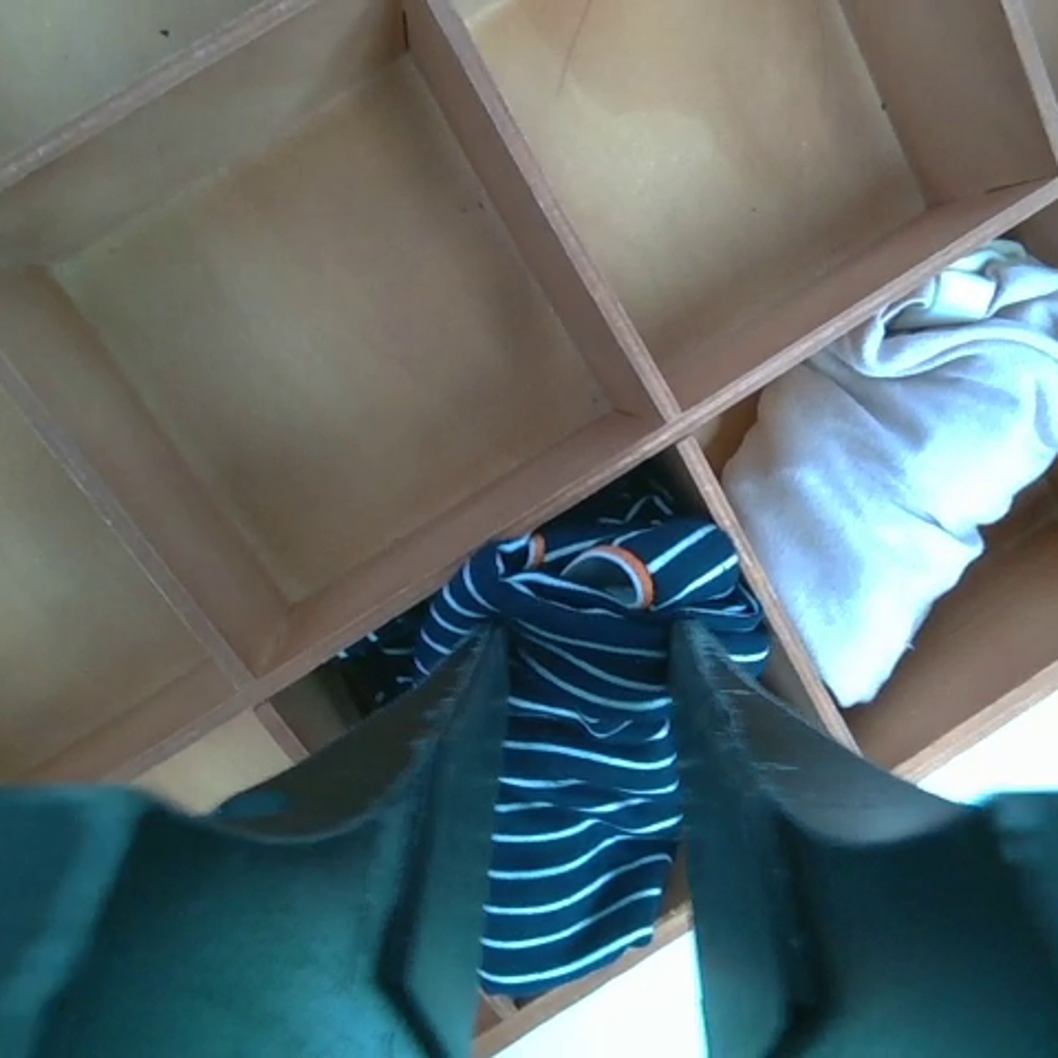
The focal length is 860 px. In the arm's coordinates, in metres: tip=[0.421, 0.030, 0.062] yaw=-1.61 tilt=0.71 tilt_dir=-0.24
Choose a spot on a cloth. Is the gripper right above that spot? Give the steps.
Cloth: pixel (591, 594)
Where the gripper would land: (577, 621)
Error right in the picture ≈ 0.003 m
Error up in the picture ≈ 0.005 m
Picture right, in the arm's axes = (cos(yaw), sin(yaw)) = (cos(-1.61), sin(-1.61)) = (-0.039, -0.999)
Picture up, in the arm's axes = (-sin(yaw), cos(yaw)) = (0.999, -0.039)
Move = error right × picture right + error up × picture up = 0.003 × (-0.039, -0.999) + 0.005 × (0.999, -0.039) = (0.005, -0.003) m
New position = tip + move = (0.421, 0.030) + (0.005, -0.003) = (0.426, 0.027) m
Length of the move = √(0.005² + (-0.003)²) = 0.006 m
Lined up (within 0.02 m)? 0.006 < 0.02, so yes
